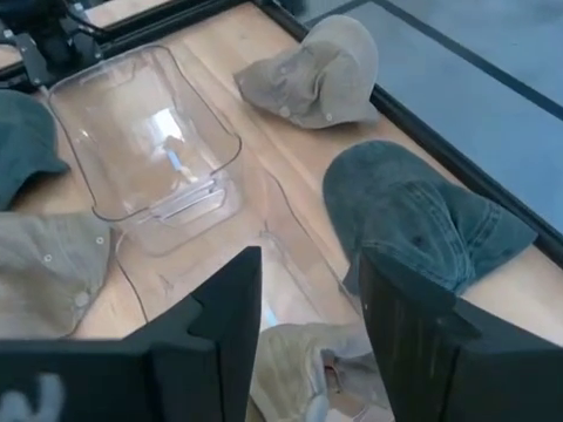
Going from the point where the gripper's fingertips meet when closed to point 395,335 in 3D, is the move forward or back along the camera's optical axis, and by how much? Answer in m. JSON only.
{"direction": "back", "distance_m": 0.028}

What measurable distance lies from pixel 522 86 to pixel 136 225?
6.364 ft

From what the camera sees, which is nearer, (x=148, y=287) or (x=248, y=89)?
(x=148, y=287)

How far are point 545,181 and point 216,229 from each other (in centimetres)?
152.1

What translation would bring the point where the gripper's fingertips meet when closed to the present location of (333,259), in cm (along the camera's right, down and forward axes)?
(5.1, 3.8, 33.5)

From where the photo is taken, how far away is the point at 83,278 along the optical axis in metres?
0.435

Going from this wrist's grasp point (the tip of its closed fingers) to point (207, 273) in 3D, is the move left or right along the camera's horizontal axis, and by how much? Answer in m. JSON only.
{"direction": "left", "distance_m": 0.096}

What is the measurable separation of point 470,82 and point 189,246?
181.6 centimetres

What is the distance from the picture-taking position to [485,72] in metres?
1.850

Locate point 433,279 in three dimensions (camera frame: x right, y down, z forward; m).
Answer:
(0.149, 0.068, 0.376)

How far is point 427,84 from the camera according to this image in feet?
5.999

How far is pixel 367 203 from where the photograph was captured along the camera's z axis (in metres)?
0.432

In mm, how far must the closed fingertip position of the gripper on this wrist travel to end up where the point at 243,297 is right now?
34

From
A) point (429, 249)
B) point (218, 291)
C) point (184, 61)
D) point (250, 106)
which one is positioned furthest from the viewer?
point (184, 61)

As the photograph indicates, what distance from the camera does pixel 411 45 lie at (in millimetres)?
1996

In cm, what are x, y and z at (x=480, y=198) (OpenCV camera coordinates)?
(20.8, -1.3, 39.9)

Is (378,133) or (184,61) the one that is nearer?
(378,133)

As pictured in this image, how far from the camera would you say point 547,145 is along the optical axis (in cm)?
158.7

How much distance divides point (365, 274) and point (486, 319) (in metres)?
0.035

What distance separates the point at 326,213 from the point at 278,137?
14.4cm

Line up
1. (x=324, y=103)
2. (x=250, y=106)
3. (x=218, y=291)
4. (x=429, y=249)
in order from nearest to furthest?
(x=218, y=291)
(x=429, y=249)
(x=324, y=103)
(x=250, y=106)

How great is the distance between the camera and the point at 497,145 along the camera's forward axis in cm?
160.4

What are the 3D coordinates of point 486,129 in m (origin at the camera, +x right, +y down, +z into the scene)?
(0.889, -0.354, 1.656)

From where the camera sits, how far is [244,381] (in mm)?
92

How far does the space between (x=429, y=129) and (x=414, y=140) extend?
0.077 feet

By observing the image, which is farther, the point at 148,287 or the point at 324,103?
the point at 324,103

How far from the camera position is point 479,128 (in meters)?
1.663
